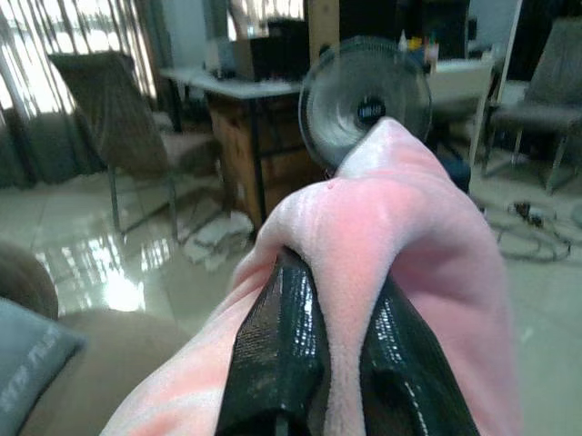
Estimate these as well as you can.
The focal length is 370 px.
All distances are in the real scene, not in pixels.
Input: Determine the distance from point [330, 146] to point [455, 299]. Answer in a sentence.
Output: I get 1108 mm.
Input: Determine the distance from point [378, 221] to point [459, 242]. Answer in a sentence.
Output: I get 36 mm.
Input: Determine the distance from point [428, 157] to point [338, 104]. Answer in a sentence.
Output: I get 1064 mm.
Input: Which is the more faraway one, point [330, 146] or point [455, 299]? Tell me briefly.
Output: Looks like point [330, 146].
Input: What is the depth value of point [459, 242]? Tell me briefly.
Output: Maybe 98 mm.
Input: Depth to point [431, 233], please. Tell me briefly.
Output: About 91 mm from the camera.
